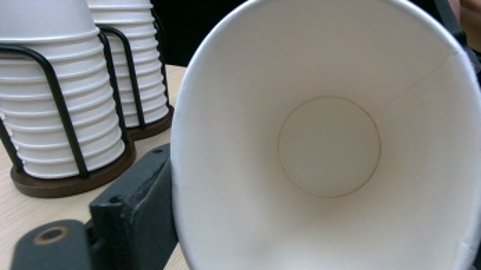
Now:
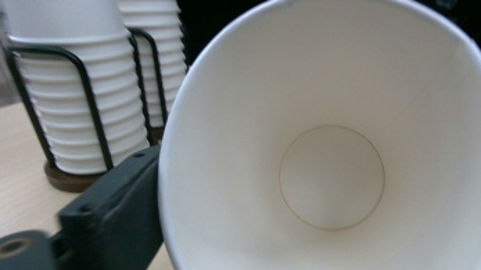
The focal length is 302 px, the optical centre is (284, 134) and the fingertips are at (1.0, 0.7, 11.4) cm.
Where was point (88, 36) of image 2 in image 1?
[54, 35]
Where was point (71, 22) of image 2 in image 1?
[35, 21]
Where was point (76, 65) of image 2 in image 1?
[42, 65]
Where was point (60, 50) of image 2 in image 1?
[23, 49]
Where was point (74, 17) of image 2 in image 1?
[38, 15]
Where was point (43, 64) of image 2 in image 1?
[5, 64]
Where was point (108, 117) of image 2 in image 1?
[79, 118]
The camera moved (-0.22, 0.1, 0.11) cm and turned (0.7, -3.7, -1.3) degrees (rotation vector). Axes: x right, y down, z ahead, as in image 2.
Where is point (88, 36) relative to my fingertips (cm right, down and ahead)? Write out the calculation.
Same point in image 1: (54, 35)
Lens distortion: small
With the camera's turn undone = (54, 35) rotated by (-0.7, 3.7, 1.3) degrees = (86, 39)
Shift in y = 39 - 36 = 3 px, too small to triangulate
Depth by eye ≈ 23.8 cm
Right of the camera ≈ -15.6 cm
Down from the camera ≈ -7.8 cm
From the fingertips = (right, down, depth) - fingertips = (-15.6, -7.8, 23.8) - (1.0, 0.7, 11.4) = (-16.6, -8.5, 12.4) cm
Between the fingers? no
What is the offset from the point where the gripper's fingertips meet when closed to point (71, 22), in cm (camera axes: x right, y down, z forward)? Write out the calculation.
Same point in image 1: (35, 21)
Lens distortion: small
With the camera's turn undone = (35, 21) rotated by (-0.7, 3.7, 1.3) degrees = (70, 25)
Shift in y = 25 - 22 = 3 px, too small to triangulate
Depth by eye ≈ 23.0 cm
Right of the camera ≈ -16.4 cm
Down from the camera ≈ -8.6 cm
From the fingertips = (right, down, depth) - fingertips = (-16.4, -8.6, 23.0) - (1.0, 0.7, 11.4) = (-17.4, -9.3, 11.6) cm
Between the fingers? no
